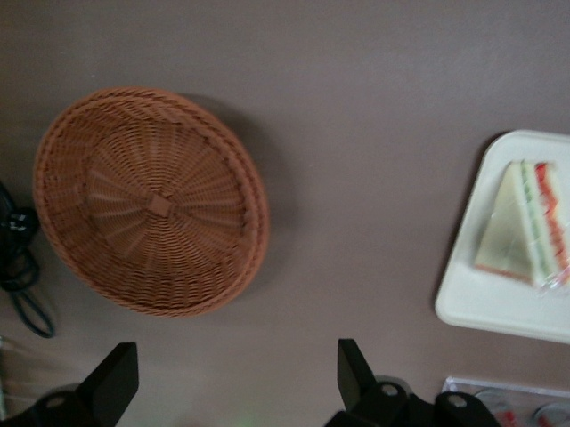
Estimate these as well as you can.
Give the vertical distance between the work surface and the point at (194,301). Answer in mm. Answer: about 48 mm
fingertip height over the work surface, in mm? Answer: about 291 mm
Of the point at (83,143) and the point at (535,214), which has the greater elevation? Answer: the point at (535,214)
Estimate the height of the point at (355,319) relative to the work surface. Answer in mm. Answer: about 0 mm
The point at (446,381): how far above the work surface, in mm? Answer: about 0 mm
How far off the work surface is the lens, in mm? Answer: about 425 mm
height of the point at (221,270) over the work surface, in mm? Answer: about 30 mm
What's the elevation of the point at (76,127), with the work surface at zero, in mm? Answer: about 45 mm
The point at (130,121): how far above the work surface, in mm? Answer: about 22 mm
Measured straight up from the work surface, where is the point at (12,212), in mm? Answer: about 20 mm
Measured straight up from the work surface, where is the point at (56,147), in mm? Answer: about 49 mm
